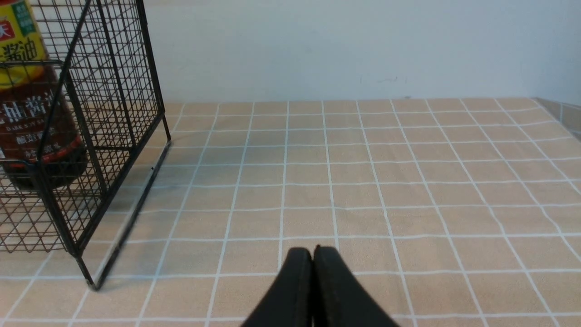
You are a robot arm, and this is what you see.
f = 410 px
Find the real distance, not the image one, between point <339, 50> and point <29, 85>.
[1] 12.8 cm
[2] 37.4 cm
[3] 21.9 cm
[4] 64.0 cm
=> [2]
Find the real distance, not the image one, between point <439, 273> and point <376, 60>.
[1] 5.7 cm
[2] 10.2 cm
[3] 18.3 cm
[4] 33.0 cm
=> [4]
Find the real distance, not the image one, between point <155, 259> and point <296, 78>.
[1] 71.8 cm
[2] 32.8 cm
[3] 15.0 cm
[4] 157.4 cm
=> [2]
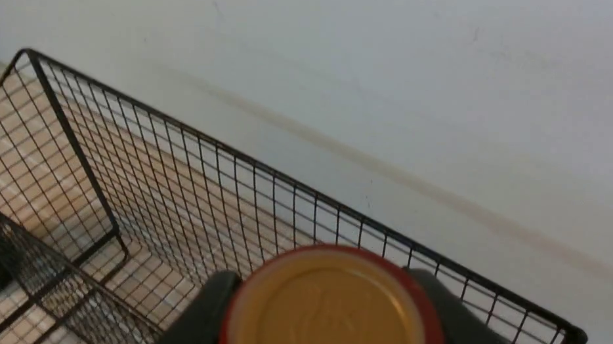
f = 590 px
Find the real distance, not the image one, between point <300, 7> and point <255, 96>.
[1] 23.7 cm
[2] 11.8 cm
[3] 47.5 cm
=> [2]
Find the real distance, not the image one, between point <176, 225> and point <520, 120>.
[1] 58.8 cm
[2] 38.4 cm
[3] 25.0 cm
=> [2]
Find the real distance, not the image one, between point <21, 23> and point <592, 159>.
[1] 91.2 cm
[2] 45.6 cm
[3] 64.5 cm
[4] 129.1 cm
=> [3]
